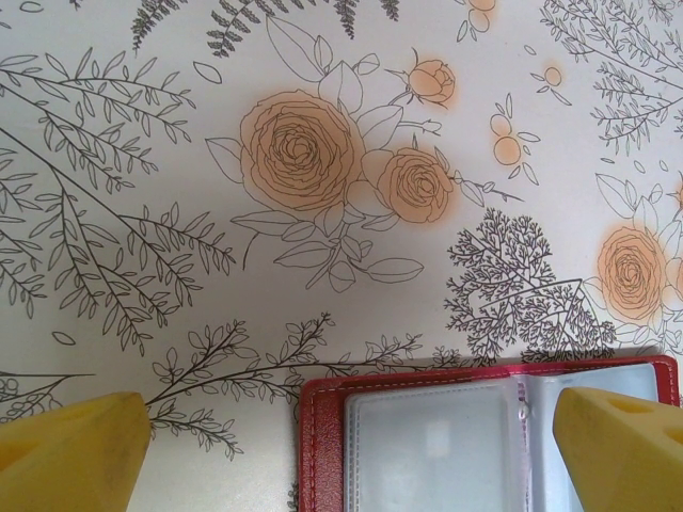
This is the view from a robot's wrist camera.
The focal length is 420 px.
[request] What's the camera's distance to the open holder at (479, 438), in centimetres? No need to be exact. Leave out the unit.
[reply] 14
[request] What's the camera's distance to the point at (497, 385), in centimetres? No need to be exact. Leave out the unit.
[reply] 14
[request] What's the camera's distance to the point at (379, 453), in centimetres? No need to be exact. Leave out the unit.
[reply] 13
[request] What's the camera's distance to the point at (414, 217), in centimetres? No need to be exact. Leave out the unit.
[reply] 14
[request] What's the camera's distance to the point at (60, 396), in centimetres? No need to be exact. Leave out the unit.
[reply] 10
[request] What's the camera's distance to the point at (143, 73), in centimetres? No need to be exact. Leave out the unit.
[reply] 12
